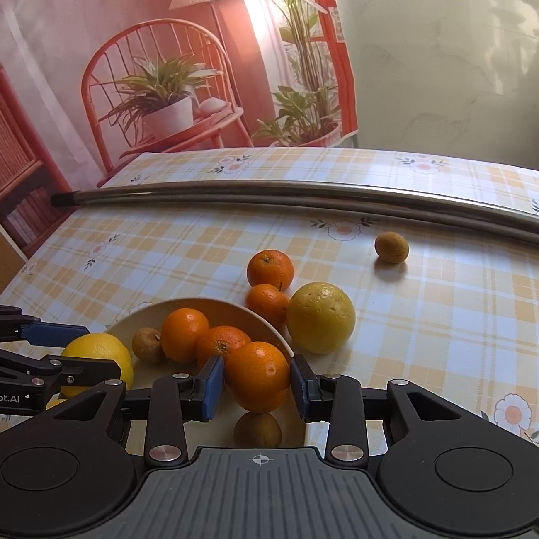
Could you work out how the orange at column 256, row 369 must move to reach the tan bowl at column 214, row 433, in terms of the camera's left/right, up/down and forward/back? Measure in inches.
left 1.1in, down 2.3in, forward 2.0in

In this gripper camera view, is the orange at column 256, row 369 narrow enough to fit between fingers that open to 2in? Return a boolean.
true

